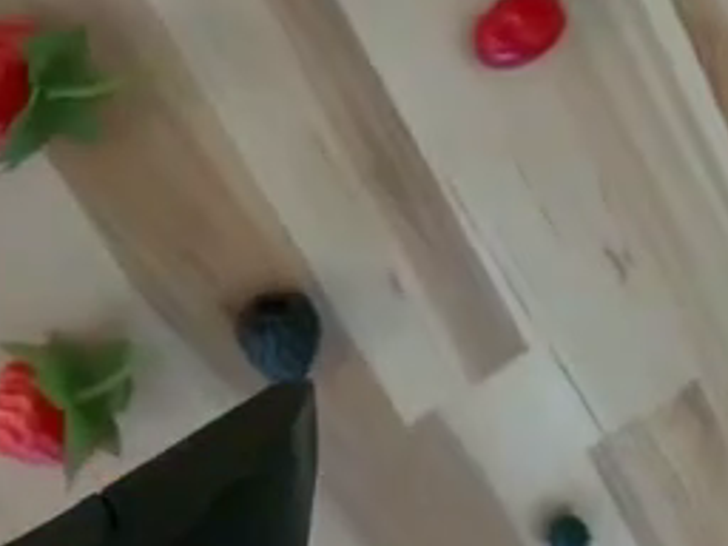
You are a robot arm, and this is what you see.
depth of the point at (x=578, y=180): 28 centimeters.
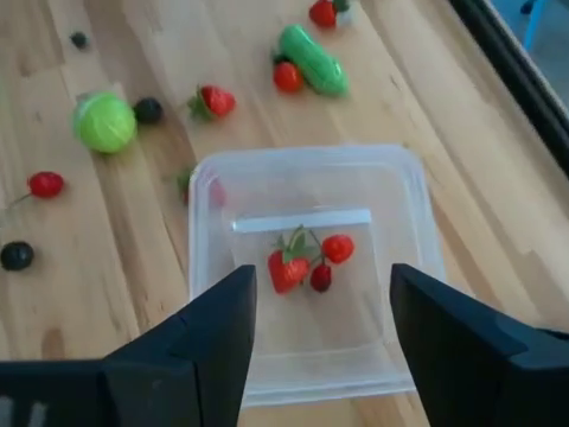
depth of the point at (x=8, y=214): 33 centimeters.
